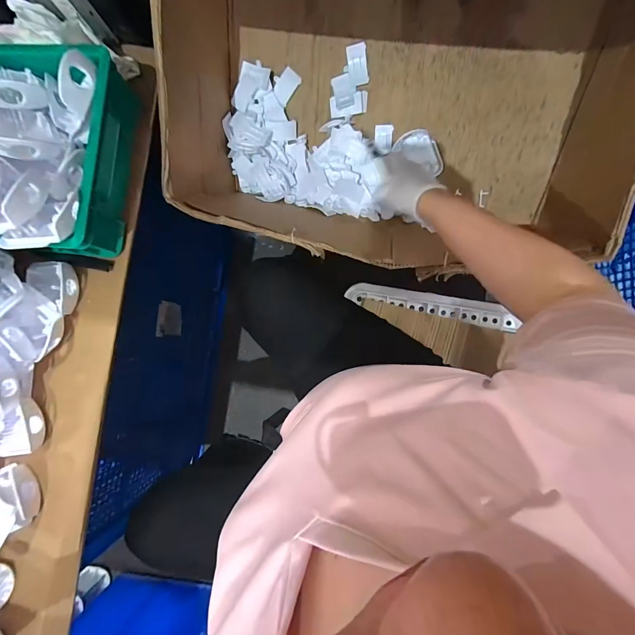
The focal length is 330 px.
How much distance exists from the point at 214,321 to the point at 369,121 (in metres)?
0.668

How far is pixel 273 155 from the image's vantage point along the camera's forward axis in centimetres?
69.2

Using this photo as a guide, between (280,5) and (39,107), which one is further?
(280,5)

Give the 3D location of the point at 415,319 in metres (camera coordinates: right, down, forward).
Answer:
(0.195, 0.005, 0.654)

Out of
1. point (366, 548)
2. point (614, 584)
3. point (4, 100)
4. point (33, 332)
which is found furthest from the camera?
point (33, 332)

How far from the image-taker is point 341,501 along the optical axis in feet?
0.735

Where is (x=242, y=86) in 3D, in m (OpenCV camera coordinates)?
(-0.146, -0.450, 0.639)

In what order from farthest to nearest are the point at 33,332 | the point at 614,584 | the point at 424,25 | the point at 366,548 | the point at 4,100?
1. the point at 424,25
2. the point at 33,332
3. the point at 4,100
4. the point at 366,548
5. the point at 614,584

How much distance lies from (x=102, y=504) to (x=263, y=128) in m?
0.789

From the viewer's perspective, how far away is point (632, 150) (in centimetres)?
39.9

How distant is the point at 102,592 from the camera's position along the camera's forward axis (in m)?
0.945

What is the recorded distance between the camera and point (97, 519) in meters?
0.595

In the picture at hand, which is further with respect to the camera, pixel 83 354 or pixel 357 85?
pixel 357 85

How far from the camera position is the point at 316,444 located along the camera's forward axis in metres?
0.289

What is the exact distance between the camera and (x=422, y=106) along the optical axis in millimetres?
637

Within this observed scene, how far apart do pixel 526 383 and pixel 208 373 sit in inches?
36.12

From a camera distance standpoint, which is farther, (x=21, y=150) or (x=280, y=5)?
(x=280, y=5)

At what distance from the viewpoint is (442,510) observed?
0.575ft

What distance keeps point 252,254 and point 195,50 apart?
550 millimetres

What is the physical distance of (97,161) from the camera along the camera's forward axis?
41.8cm

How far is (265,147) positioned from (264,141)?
1.3cm

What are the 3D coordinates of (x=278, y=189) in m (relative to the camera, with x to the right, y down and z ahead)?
(-0.086, -0.280, 0.716)

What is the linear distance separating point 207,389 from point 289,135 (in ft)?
2.363
